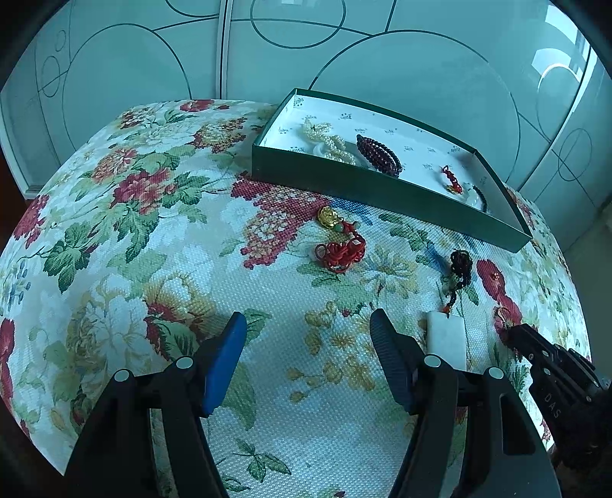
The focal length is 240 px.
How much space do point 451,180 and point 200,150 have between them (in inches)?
11.87

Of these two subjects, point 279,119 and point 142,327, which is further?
point 279,119

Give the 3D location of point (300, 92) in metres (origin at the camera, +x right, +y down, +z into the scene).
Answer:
(-0.013, -0.246, 0.292)

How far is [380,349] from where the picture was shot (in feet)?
0.326

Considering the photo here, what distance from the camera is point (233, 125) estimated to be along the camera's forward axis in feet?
0.843

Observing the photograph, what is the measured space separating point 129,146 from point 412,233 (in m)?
0.344

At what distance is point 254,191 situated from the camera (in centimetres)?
18.8

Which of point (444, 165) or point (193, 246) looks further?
point (444, 165)

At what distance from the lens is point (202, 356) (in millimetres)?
79

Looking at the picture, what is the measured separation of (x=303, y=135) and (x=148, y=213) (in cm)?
19.5

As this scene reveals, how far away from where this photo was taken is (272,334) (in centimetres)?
12.6

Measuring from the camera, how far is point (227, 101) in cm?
31.0

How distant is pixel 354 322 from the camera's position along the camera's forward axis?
139 mm

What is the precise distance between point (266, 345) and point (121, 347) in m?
0.091

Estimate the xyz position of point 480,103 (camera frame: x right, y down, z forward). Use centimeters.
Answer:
(32.6, -28.8, 28.1)

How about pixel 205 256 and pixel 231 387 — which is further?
pixel 205 256

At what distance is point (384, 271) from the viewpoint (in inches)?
6.48

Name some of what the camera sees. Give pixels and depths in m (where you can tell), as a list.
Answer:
- green box (367,188): 0.186 m
- dark red bead bracelet (378,154)
